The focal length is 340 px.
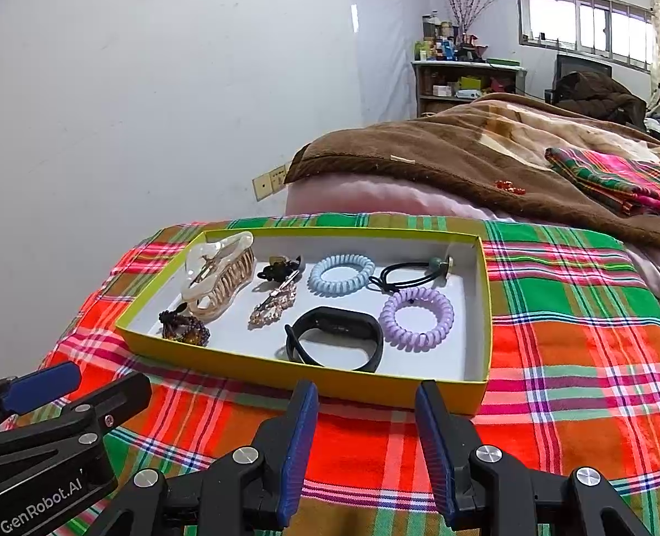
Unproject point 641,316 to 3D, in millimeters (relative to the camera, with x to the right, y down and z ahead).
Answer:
(259, 32, 192)

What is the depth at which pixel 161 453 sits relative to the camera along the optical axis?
17.3cm

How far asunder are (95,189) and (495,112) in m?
1.19

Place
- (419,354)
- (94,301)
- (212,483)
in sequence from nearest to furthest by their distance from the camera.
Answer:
(212,483) → (419,354) → (94,301)

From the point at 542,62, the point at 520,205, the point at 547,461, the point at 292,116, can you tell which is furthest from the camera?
the point at 542,62

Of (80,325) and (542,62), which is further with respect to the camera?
(542,62)

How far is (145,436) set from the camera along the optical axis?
18.4 centimetres

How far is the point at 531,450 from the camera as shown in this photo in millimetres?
138

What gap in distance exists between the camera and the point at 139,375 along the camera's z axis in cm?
13.6

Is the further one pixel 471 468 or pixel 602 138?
pixel 602 138

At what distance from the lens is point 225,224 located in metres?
0.43

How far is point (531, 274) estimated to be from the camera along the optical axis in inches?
10.09

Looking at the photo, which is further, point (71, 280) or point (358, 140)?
point (71, 280)

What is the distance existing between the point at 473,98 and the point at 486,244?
2.09 metres

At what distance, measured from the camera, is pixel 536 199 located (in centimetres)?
43.5

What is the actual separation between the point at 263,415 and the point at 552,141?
922mm

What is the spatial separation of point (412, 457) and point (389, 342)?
0.08 metres

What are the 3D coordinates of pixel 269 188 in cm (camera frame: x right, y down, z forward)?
(-24.3, -31.8, 131.4)

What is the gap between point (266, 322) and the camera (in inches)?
10.17

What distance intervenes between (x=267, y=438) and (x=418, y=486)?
103mm

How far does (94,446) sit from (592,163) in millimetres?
867

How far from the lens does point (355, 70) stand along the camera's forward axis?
1.53 metres

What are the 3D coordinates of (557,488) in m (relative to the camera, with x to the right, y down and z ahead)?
(0.055, 0.053, 0.056)
